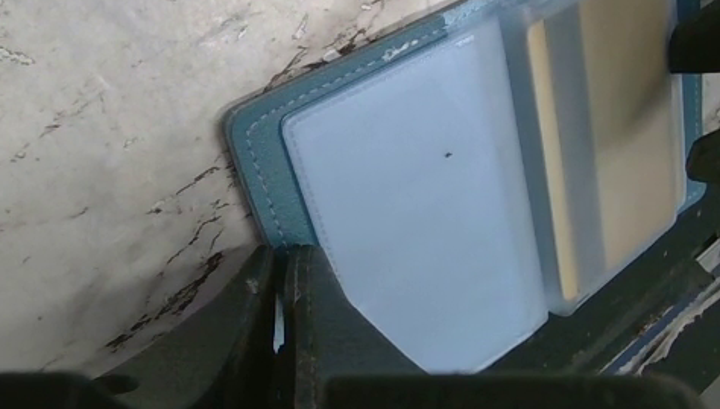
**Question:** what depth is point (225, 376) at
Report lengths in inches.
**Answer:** 3.1

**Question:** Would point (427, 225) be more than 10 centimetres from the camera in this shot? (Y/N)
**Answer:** Y.

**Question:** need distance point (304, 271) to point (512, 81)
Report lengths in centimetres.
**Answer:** 8.1

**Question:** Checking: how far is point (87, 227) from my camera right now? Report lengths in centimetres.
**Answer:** 12.5

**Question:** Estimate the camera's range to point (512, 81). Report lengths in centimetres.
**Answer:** 17.0

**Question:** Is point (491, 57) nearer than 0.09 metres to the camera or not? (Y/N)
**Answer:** N.

